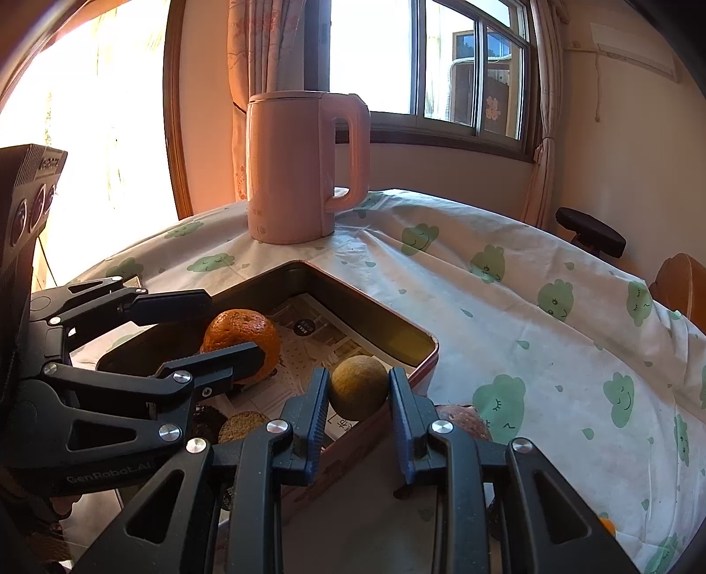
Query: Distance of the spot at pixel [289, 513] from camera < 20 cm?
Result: Yes.
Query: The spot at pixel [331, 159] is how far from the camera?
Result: 33.1 cm.
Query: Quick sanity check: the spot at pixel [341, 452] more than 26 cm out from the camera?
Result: No.
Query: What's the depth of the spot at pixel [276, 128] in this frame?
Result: 27.7 cm.
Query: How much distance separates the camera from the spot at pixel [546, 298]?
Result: 24.8 cm.
